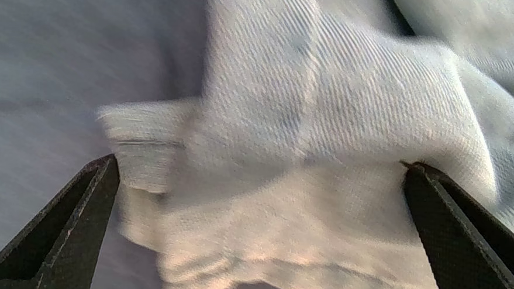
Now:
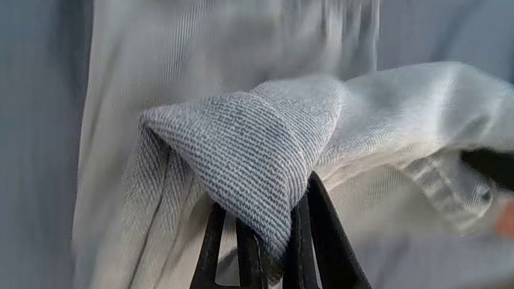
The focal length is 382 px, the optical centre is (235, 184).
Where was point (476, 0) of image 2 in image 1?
out of view
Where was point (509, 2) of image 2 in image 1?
out of view
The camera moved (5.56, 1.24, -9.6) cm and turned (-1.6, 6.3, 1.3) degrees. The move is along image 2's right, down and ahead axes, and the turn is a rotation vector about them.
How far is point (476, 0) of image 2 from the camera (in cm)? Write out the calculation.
Same point in image 1: out of view, so can't triangulate
Depth by eye: about 44.0 cm
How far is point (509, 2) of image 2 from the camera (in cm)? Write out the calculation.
Same point in image 1: out of view, so can't triangulate
Depth by eye: about 47.5 cm
